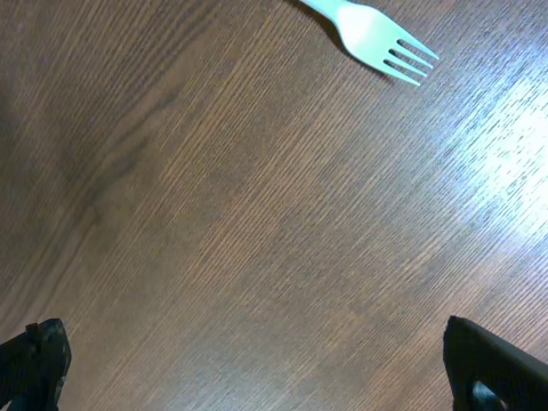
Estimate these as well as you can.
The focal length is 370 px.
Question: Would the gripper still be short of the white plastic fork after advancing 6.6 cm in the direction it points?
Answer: Yes.

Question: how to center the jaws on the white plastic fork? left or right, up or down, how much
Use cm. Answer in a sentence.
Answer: For the TCP to aim directly at the white plastic fork, the required in-plane correction is 6.9 cm to the right and 7.1 cm up.

